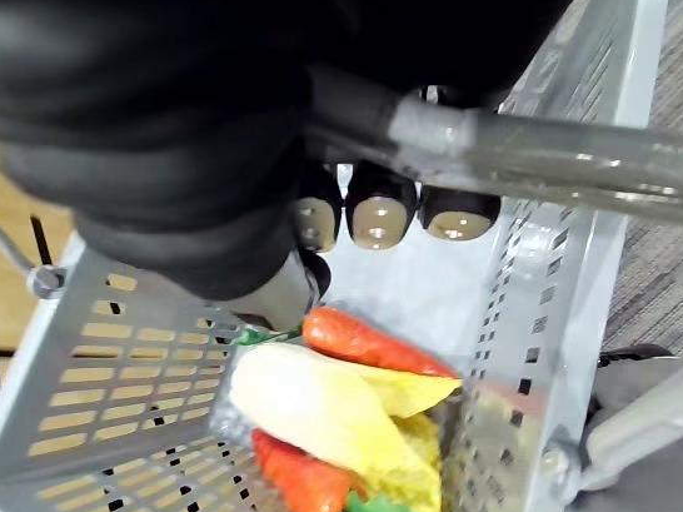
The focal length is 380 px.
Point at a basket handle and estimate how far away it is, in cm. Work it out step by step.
Position in the image: (543, 160)
Endpoints: (507, 195), (521, 116)
Size in the image = √((521 - 507)² + (195 - 116)²) = 80 px
Real size ≈ 1.3 cm
Distance from the camera = focal length · real size / size in the image = 380 · 1.3 / 80 = 6.2 cm
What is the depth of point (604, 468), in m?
0.117
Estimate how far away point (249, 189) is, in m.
0.063
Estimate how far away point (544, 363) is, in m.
0.141
